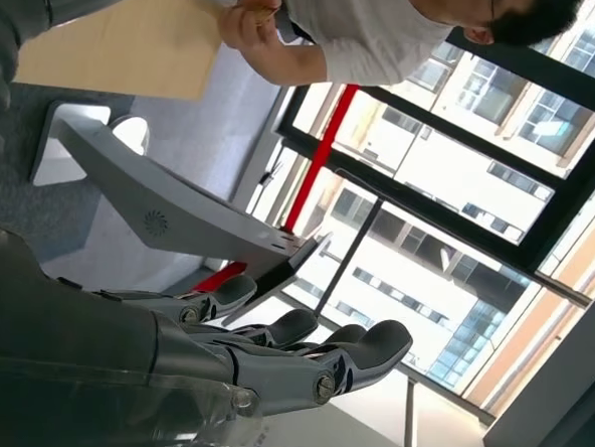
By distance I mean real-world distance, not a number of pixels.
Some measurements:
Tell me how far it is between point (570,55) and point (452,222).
Approximately 1483 millimetres.
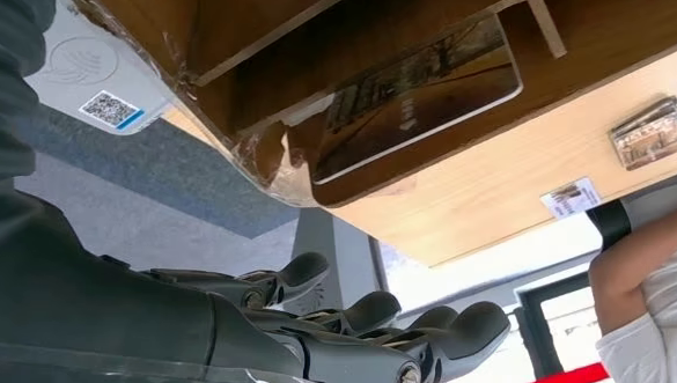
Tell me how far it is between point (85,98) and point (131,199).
Approximately 1606 millimetres.
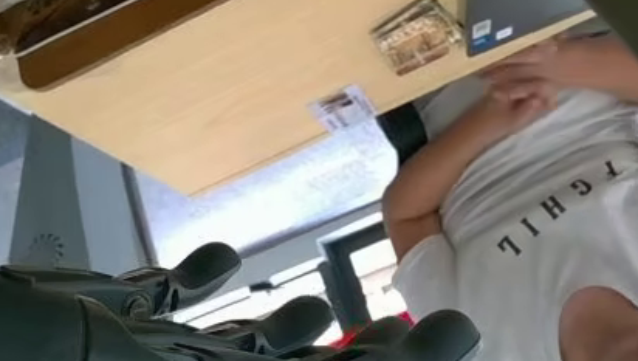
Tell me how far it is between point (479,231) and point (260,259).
Approximately 2786 millimetres.
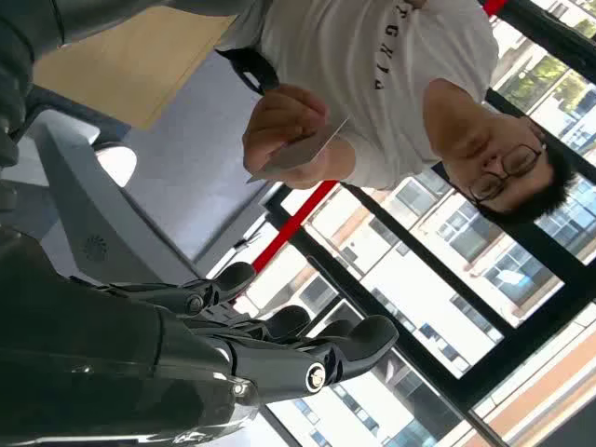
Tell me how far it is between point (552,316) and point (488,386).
Approximately 728 millimetres.
